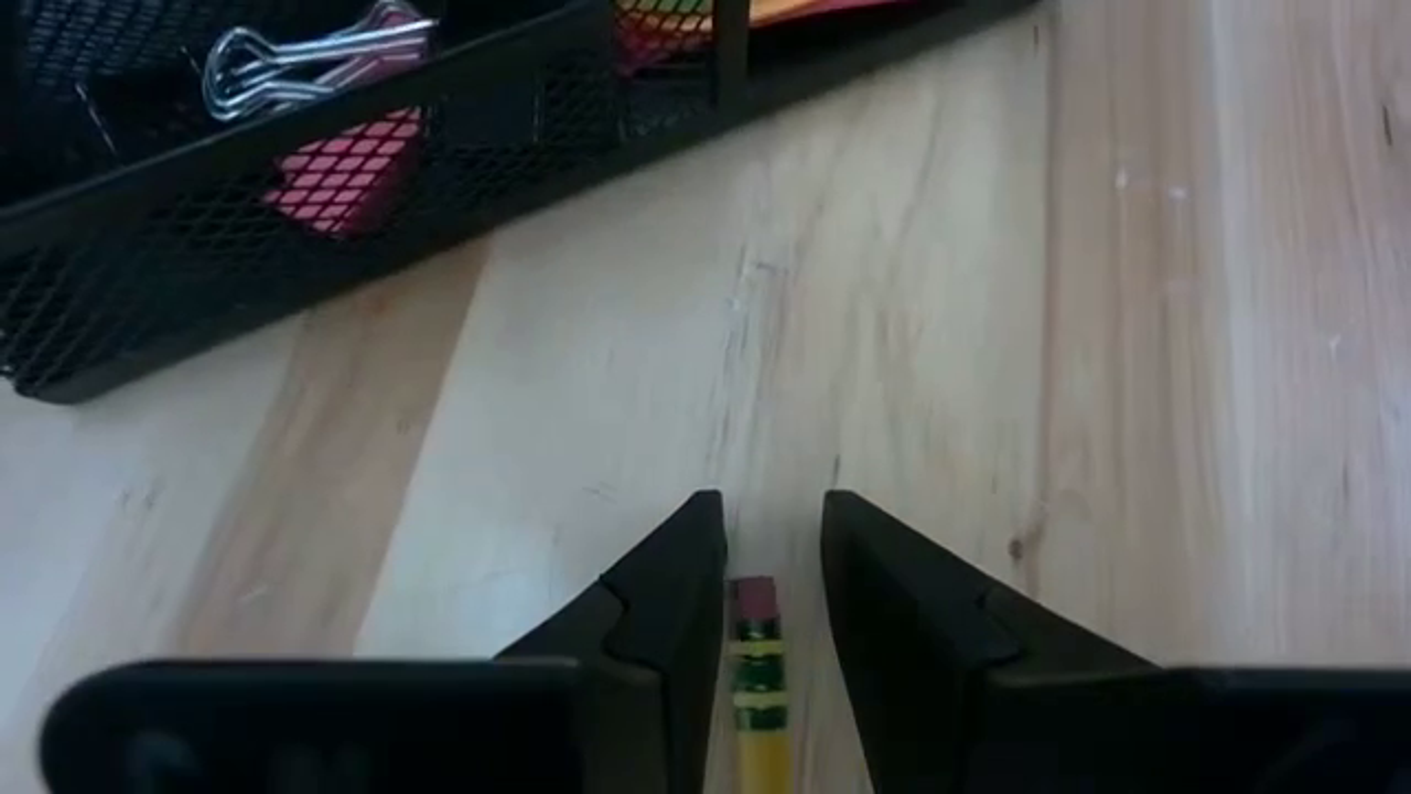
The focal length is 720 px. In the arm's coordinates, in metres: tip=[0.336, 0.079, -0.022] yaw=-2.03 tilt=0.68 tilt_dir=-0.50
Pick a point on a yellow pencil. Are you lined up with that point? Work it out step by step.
Yellow pencil: pixel (757, 684)
Where the gripper would land if it went straight down: (774, 531)
Gap right in the picture: about -0.004 m
Gap up in the picture: about -0.022 m
Picture right, in the arm's axes = (cos(yaw), sin(yaw)) = (cos(-2.03), sin(-2.03)) = (-0.443, -0.896)
Picture up, in the arm's axes = (-sin(yaw), cos(yaw)) = (0.896, -0.443)
Move = gap right * picture right + gap up * picture up = -0.004 * (-0.443, -0.896) + (-0.022) * (0.896, -0.443) = (-0.018, 0.013) m
Target = tip + move = (0.336, 0.079) + (-0.018, 0.013) = (0.318, 0.092) m
Distance to move = sqrt((-0.018)^2 + 0.013^2) = 0.022 m
Lined up (within 0.02 m)? 0.022 >= 0.02, so no
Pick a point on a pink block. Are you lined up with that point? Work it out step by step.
Pink block: pixel (342, 170)
Where the gripper would land if it went straight down: (774, 531)
Gap right in the picture: about -0.070 m
Gap up in the picture: about 0.056 m
Picture right, in the arm's axes = (cos(yaw), sin(yaw)) = (cos(-2.03), sin(-2.03)) = (-0.443, -0.896)
Picture up, in the arm's axes = (-sin(yaw), cos(yaw)) = (0.896, -0.443)
Move = gap right * picture right + gap up * picture up = -0.070 * (-0.443, -0.896) + 0.056 * (0.896, -0.443) = (0.081, 0.038) m
Target = tip + move = (0.336, 0.079) + (0.081, 0.038) = (0.417, 0.117) m
Distance to move = sqrt(0.081^2 + 0.038^2) = 0.089 m
Lined up (within 0.02 m)? 0.089 >= 0.02, so no
